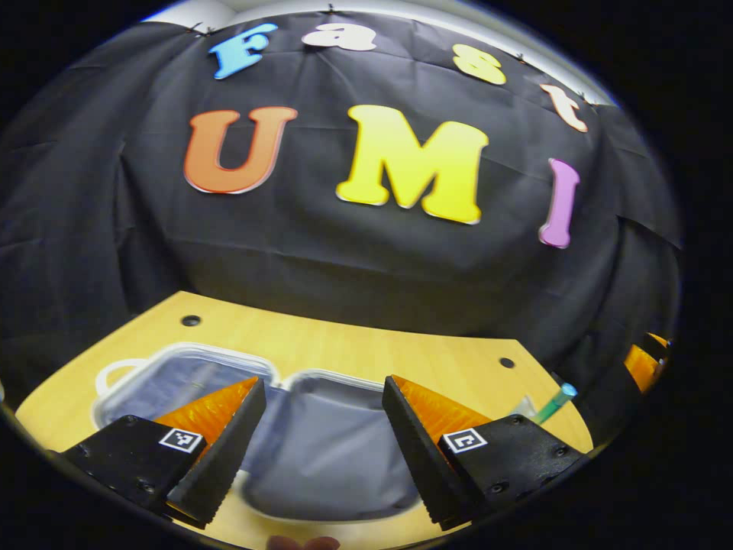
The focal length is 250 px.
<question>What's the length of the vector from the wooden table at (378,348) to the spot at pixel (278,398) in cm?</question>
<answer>31.2 cm.</answer>
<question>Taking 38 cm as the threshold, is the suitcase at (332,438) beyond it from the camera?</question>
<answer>No.</answer>
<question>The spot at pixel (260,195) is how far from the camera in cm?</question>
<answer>49.7 cm.</answer>
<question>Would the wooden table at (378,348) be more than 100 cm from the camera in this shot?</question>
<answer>No.</answer>
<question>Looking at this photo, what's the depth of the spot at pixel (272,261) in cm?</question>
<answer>54.7 cm.</answer>
